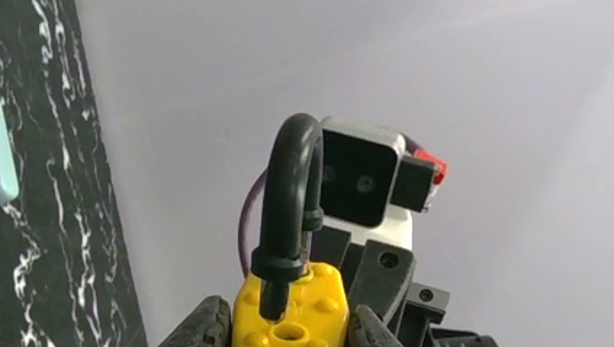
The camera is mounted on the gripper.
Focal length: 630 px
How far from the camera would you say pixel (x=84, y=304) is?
~654 millimetres
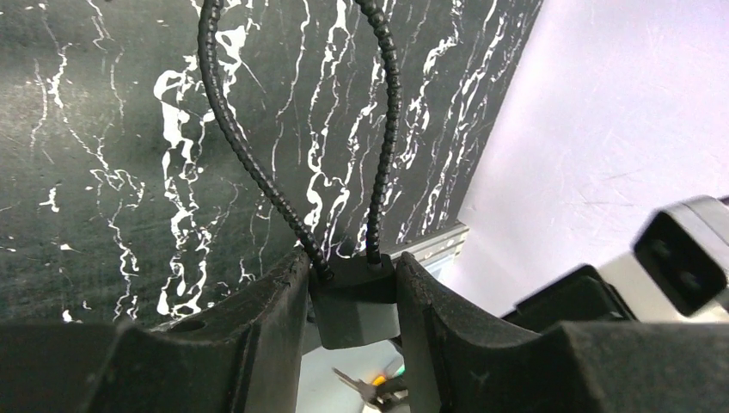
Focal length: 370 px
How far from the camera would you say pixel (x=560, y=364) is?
~34 millimetres
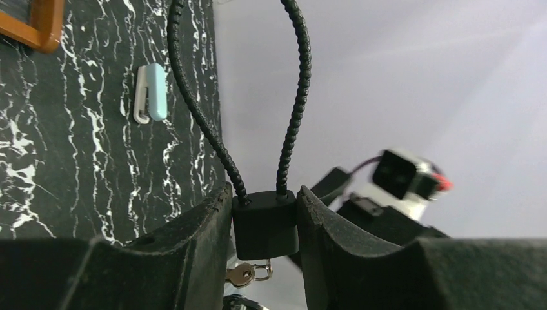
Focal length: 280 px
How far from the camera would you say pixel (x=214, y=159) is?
~725 millimetres
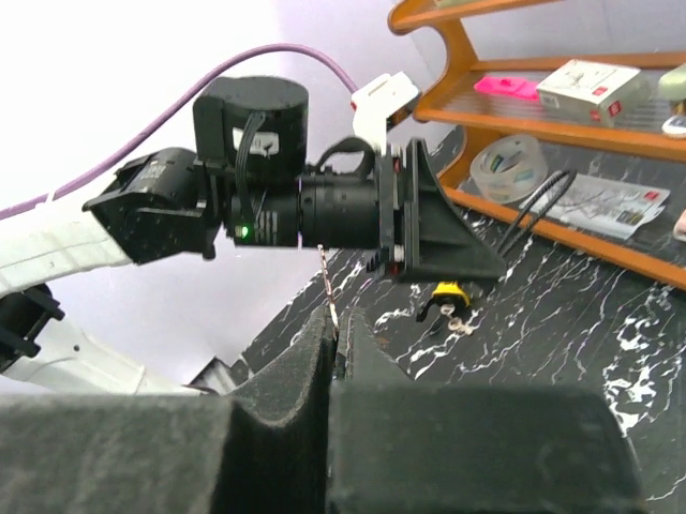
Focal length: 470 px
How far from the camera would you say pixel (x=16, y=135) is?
~688 millimetres
